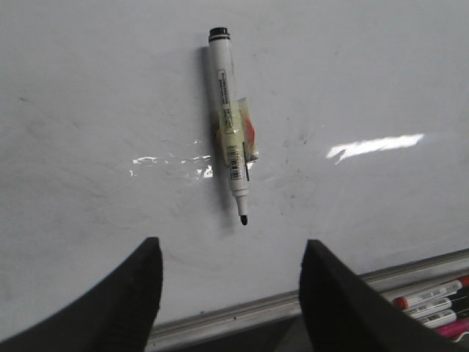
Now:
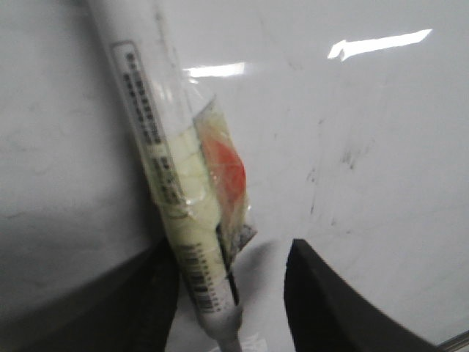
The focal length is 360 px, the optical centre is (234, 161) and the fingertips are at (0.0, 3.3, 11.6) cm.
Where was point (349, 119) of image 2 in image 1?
[301, 118]
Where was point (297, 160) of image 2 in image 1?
[277, 135]
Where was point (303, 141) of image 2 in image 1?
[280, 126]
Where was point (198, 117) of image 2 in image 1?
[240, 100]
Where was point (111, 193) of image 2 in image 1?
[200, 136]
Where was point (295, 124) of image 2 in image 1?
[276, 118]
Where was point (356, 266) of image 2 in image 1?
[313, 198]
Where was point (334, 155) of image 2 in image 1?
[295, 135]
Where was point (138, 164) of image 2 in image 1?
[211, 123]
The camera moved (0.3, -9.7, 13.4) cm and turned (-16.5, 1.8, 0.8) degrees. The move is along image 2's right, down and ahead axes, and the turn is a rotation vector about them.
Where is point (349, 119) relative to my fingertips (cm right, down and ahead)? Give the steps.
Same point in image 1: (301, 118)
Lens distortion: small
With the camera's turn undone = (301, 118) rotated by (16.5, -1.8, -0.8) degrees = (293, 5)
Parallax in y = 5 - 119 = -114 px
Pixels from centre = 5 - 161 = -156 px
Depth = (focal length · move down - pixels from centre · move ahead) / parallax = (360 · (-9.7) - (-156) · 13.4) / (-114) = (-3492 - (-2090.4)) / (-114) = -1401.6 / (-114) = 12.3 cm
Right of the camera = (x - centre x) · depth / focal length = (349 - 234) · 12.3 / 360 = 3.9 cm
Down from the camera = (y - centre y) · depth / focal length = (119 - 161) · 12.3 / 360 = -1.4 cm
Offset = (right, down, depth) - fingertips = (3.9, -1.4, 12.3) - (0.0, 3.3, 11.6) = (3.9, -4.7, 0.7) cm
Between the fingers? no
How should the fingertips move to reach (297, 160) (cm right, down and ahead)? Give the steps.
Same point in image 1: (277, 135)
Lens distortion: small
With the camera's turn undone = (277, 135) rotated by (16.5, -1.8, -0.8) degrees = (267, 25)
Parallax in y = 25 - 160 = -135 px
Pixels from centre = 25 - 161 = -136 px
Depth = (focal length · move down - pixels from centre · move ahead) / parallax = (360 · (-9.7) - (-136) · 13.4) / (-135) = (-3492 - (-1822.4)) / (-135) = -1669.6 / (-135) = 12.4 cm
Right of the camera = (x - centre x) · depth / focal length = (297 - 234) · 12.4 / 360 = 2.2 cm
Down from the camera = (y - centre y) · depth / focal length = (160 - 161) · 12.4 / 360 = 0.0 cm
Offset = (right, down, depth) - fingertips = (2.2, 0.0, 12.4) - (0.0, 3.3, 11.6) = (2.2, -3.3, 0.8) cm
Between the fingers? no
